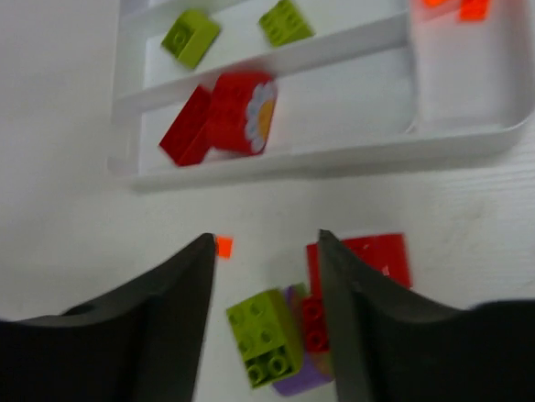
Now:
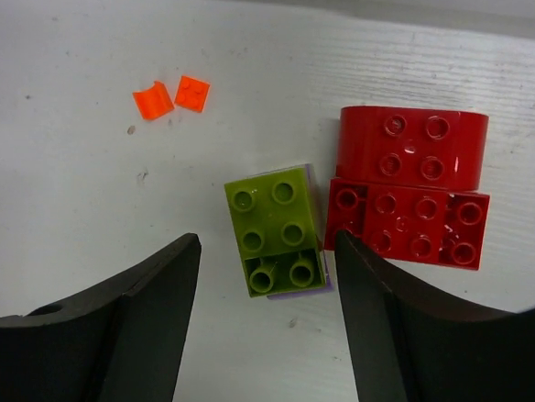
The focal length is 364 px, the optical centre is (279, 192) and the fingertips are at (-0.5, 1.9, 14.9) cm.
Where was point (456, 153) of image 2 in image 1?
[386, 263]
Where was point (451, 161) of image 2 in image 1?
[381, 269]
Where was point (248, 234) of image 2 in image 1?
[240, 342]
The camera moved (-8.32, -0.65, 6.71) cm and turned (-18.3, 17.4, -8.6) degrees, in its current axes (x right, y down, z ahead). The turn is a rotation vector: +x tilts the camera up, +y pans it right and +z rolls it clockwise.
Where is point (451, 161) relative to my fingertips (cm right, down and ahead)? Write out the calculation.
Match in image 1: (381, 269)
Lens distortion: small
Without the rotation = (381, 269) rotated by (18.3, -17.4, 8.6) degrees = (263, 156)
Disparity in x = 263 - 451 = -188 px
Pixels from centre = 263 - 279 = -16 px
Depth = (focal length · move right - pixels from centre · move ahead) / disparity = (364 · (-8.32) - (-16) · 6.71) / (-188) = (-3028.48 - (-107.36)) / (-188) = -2921.12 / (-188) = 15.5 cm
Right of the camera = (x - centre x) · depth / focal length = (451 - 279) · 15.5 / 364 = 7.3 cm
Down from the camera = (y - centre y) · depth / focal length = (161 - 192) · 15.5 / 364 = -1.3 cm
From the fingertips = (right, down, depth) - fingertips = (7.3, -1.3, 15.5) - (-0.5, 1.9, 14.9) = (7.8, -3.2, 0.6) cm
Between the fingers? no
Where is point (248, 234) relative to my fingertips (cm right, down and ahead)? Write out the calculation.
Match in image 1: (240, 342)
Lens distortion: small
Without the rotation = (240, 342) rotated by (18.3, -17.4, 8.6) degrees = (113, 209)
Disparity in x = 113 - 248 = -135 px
Pixels from centre = 113 - 279 = -166 px
Depth = (focal length · move right - pixels from centre · move ahead) / disparity = (364 · (-8.32) - (-166) · 6.71) / (-135) = (-3028.48 - (-1113.86)) / (-135) = -1914.62 / (-135) = 14.2 cm
Right of the camera = (x - centre x) · depth / focal length = (248 - 279) · 14.2 / 364 = -1.2 cm
Down from the camera = (y - centre y) · depth / focal length = (234 - 192) · 14.2 / 364 = 1.6 cm
From the fingertips = (right, down, depth) - fingertips = (-1.2, 1.6, 14.2) - (-0.5, 1.9, 14.9) = (-0.7, -0.3, -0.7) cm
Between the fingers? yes
